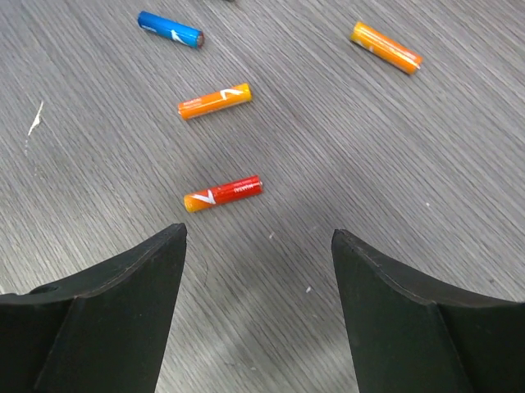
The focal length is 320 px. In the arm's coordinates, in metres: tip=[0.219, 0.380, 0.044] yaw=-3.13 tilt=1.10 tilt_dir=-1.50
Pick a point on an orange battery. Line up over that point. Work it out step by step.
Orange battery: at (383, 47)
Spot straight below the gripper: (263, 239)
Gap right in the picture: about 0.068 m
Gap up in the picture: about 0.106 m
Picture right, in the arm's axes = (cos(yaw), sin(yaw)) = (cos(-3.13), sin(-3.13)) = (-1.000, -0.012)
Picture up, in the arm's axes = (-sin(yaw), cos(yaw)) = (0.012, -1.000)
Move = gap right * picture right + gap up * picture up = 0.068 * (-1.000, -0.012) + 0.106 * (0.012, -1.000) = (-0.067, -0.107) m
New position = tip + move = (0.219, 0.380) + (-0.067, -0.107) = (0.152, 0.273) m
Distance to move = sqrt((-0.067)^2 + (-0.107)^2) = 0.126 m
Lined up already (within 0.02 m)? 0.126 >= 0.02, so no
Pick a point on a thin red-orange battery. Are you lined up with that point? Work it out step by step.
Thin red-orange battery: at (247, 187)
Spot straight below the gripper: (263, 239)
Gap right in the picture: about -0.009 m
Gap up in the picture: about 0.027 m
Picture right, in the arm's axes = (cos(yaw), sin(yaw)) = (cos(-3.13), sin(-3.13)) = (-1.000, -0.012)
Picture up, in the arm's axes = (-sin(yaw), cos(yaw)) = (0.012, -1.000)
Move = gap right * picture right + gap up * picture up = -0.009 * (-1.000, -0.012) + 0.027 * (0.012, -1.000) = (0.009, -0.027) m
New position = tip + move = (0.219, 0.380) + (0.009, -0.027) = (0.228, 0.353) m
Distance to move = sqrt(0.009^2 + (-0.027)^2) = 0.028 m
Lined up (within 0.02 m)? 0.028 >= 0.02, so no
